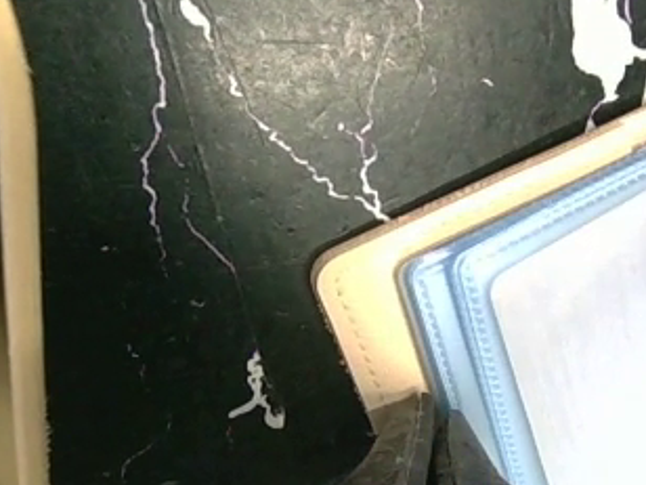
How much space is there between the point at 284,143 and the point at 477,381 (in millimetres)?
53

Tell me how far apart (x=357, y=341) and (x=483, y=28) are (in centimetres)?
5.2

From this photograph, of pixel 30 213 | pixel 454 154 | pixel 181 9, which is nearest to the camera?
pixel 30 213

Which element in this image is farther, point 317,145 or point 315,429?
point 315,429

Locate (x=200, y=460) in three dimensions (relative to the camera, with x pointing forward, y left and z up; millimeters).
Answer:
(137, 20, -36)

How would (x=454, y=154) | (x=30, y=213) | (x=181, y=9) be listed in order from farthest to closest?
(x=454, y=154)
(x=181, y=9)
(x=30, y=213)

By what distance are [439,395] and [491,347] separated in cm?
1.3

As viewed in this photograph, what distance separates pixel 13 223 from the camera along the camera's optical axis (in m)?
0.068

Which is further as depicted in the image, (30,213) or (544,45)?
(544,45)

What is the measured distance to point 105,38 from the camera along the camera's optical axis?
10.8cm

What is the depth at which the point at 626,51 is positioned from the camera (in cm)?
13.2

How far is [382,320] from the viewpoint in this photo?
13.4 centimetres

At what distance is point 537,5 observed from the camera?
124 mm

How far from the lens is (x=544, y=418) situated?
14.6 centimetres

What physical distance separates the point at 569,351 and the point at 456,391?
22mm

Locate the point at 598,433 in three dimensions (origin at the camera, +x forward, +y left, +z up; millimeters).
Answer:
(153, -54, -37)

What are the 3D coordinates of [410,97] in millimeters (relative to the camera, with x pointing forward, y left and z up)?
(124, -13, 21)

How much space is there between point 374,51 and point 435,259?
3.3 cm

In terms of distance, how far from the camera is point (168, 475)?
5.36 inches

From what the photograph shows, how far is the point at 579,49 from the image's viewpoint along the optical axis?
0.424 feet

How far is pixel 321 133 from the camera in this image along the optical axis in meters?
0.121

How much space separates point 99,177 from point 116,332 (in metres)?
0.023
